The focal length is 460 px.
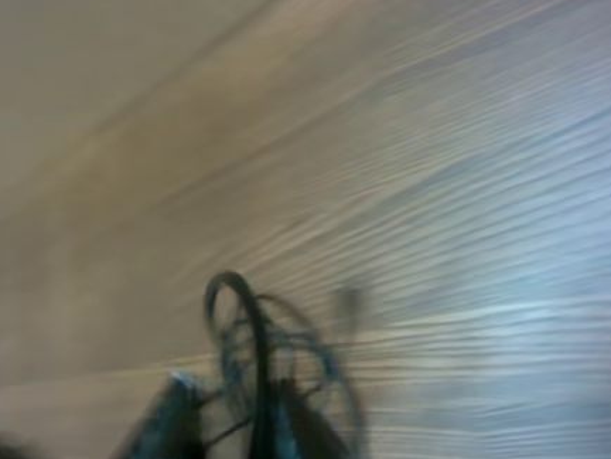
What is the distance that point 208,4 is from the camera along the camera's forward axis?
0.513 m

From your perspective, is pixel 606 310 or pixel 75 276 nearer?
pixel 606 310

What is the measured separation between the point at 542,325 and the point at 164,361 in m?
0.421

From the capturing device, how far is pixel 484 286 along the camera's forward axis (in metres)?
0.381

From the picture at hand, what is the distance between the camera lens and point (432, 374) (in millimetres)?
396

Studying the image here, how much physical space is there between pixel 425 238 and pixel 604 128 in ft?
0.476

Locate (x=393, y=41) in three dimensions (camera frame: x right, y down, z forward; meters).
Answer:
(0.080, -0.173, 0.437)

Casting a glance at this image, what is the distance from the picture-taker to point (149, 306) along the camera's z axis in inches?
23.42

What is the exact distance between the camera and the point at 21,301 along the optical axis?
2.600 feet

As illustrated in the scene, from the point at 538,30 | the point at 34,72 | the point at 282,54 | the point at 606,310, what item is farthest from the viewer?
the point at 34,72

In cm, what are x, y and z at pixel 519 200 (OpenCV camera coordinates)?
(16.1, -2.2, 37.3)

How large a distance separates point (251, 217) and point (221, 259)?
0.212 feet

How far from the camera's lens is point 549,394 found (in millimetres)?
353

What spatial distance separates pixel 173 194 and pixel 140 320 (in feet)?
0.585

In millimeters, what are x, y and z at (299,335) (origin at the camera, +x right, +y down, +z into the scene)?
(-8, 107, 468)

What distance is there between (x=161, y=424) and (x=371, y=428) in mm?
389

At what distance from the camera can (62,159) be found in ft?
2.464

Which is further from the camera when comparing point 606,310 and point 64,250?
point 64,250

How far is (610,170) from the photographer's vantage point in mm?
345

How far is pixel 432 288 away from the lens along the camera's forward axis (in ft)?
1.319

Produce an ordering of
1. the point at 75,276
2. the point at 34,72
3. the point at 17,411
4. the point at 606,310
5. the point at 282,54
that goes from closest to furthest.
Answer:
the point at 606,310, the point at 282,54, the point at 34,72, the point at 75,276, the point at 17,411

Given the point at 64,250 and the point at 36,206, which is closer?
the point at 64,250

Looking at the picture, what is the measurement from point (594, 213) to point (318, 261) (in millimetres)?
224
